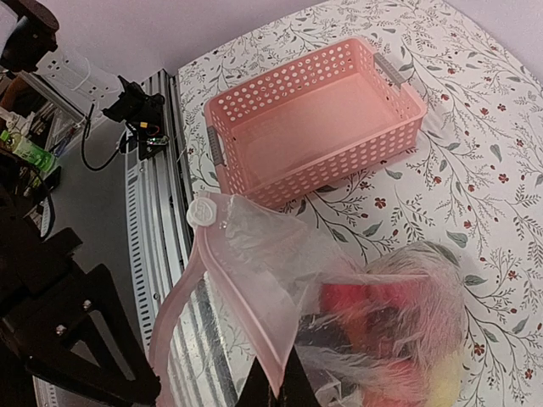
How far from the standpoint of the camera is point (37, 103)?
1.082m

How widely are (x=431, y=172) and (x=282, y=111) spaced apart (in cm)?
27.5

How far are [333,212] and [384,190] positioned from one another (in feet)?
0.267

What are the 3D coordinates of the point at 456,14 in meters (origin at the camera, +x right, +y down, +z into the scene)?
(0.427, -0.435, 0.481)

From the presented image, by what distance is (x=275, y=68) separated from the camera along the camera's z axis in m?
0.444

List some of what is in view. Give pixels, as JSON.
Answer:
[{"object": "pink basket", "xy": [254, 182]}, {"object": "zipper", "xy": [185, 287]}]

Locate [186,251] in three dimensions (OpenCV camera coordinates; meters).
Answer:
(-0.142, 0.082, 0.455)

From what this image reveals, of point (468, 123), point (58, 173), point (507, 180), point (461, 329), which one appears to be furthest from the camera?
point (58, 173)

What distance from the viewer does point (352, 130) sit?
442mm

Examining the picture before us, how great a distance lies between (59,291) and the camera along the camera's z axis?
0.356 ft

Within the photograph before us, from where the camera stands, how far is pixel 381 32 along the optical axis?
1.707 ft

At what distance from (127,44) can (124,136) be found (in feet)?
0.839

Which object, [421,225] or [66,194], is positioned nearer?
[421,225]

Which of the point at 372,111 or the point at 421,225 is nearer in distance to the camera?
the point at 421,225

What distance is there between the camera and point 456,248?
0.324m

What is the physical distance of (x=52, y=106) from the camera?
3.125 ft

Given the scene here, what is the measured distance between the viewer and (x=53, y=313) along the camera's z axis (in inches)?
3.95

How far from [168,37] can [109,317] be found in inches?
29.57
